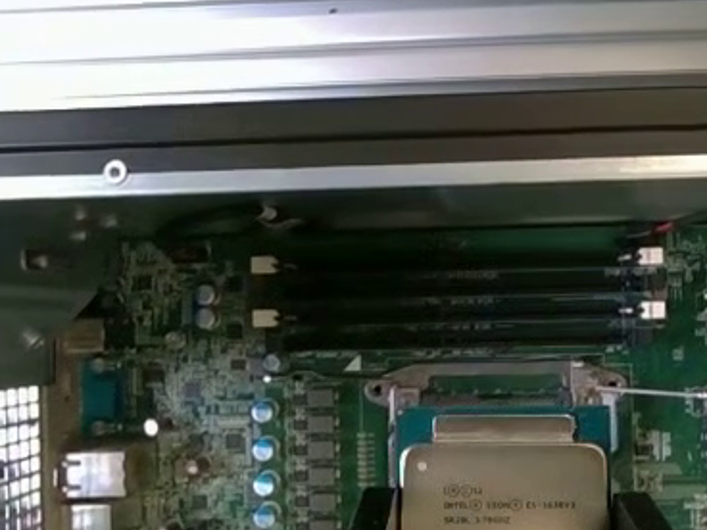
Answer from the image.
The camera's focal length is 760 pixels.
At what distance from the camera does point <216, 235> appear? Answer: around 0.31 meters
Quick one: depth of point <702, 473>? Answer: around 0.28 meters
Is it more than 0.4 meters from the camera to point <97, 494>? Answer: no
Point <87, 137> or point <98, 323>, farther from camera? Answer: point <98, 323>
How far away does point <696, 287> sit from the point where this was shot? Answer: around 0.29 meters
